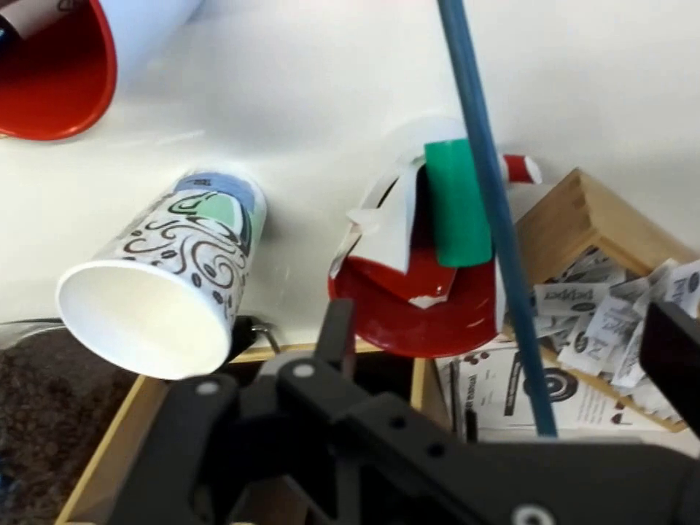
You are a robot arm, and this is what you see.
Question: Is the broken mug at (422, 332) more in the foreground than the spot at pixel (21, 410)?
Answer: Yes

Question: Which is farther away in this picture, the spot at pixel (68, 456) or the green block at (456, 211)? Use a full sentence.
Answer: As for the spot at pixel (68, 456) and the green block at (456, 211), the farther away is the spot at pixel (68, 456).

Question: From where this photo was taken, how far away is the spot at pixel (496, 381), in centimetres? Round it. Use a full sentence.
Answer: Relative to the camera, the spot at pixel (496, 381) sits at a depth of 43 centimetres.

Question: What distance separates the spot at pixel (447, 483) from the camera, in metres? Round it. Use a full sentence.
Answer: Along the camera's viewing axis, the spot at pixel (447, 483) is 0.07 metres out.

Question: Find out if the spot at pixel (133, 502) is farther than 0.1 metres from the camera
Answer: No

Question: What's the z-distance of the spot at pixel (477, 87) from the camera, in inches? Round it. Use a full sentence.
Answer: From the viewpoint of this photo, the spot at pixel (477, 87) is 7 inches away.

